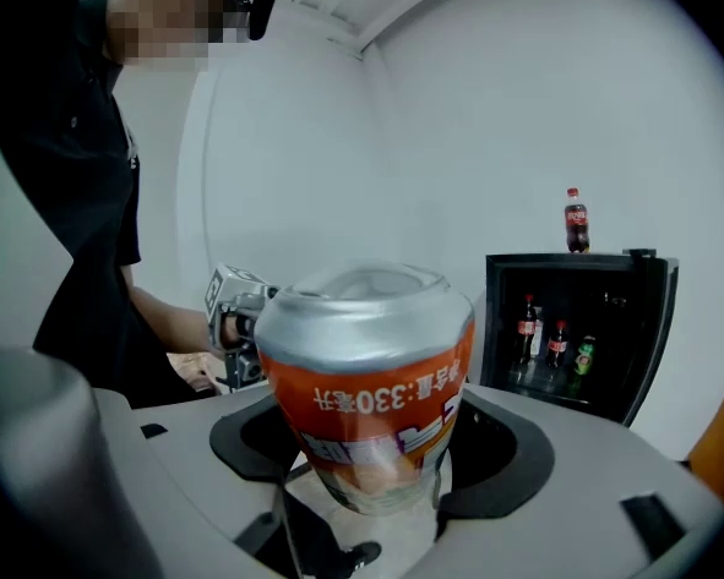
Q1. When you look at this picture and think about how far things are from the camera, which would you say is nearer, the spot at (x=392, y=124) or the drink can at pixel (x=371, y=386)?
(a) the drink can at pixel (x=371, y=386) (b) the spot at (x=392, y=124)
A1. a

Q2. For this image, determine the depth of the spot at (x=439, y=140).
(a) 0.74 m (b) 1.31 m (c) 2.32 m
A2. a

Q3. In this picture, how far from the camera is the spot at (x=435, y=238)?
(a) 2.02 m (b) 1.34 m (c) 0.59 m (d) 0.89 m
A3. d

Q4. Which one is farther, camera-wise: the spot at (x=294, y=224) or the spot at (x=229, y=333)?
(a) the spot at (x=294, y=224) (b) the spot at (x=229, y=333)
A4. a

Q5. Distance of the spot at (x=254, y=260) from the lens?
(a) 0.66 m (b) 0.37 m
A5. a

Q6. the depth at the spot at (x=419, y=444)?
(a) 0.04 m (b) 0.03 m (c) 0.06 m (d) 0.09 m
A6. c

Q7. Checking: how far is the spot at (x=294, y=224) from the drink can at pixel (x=371, y=386)?
(a) 1.87 m (b) 1.23 m (c) 0.81 m
A7. c

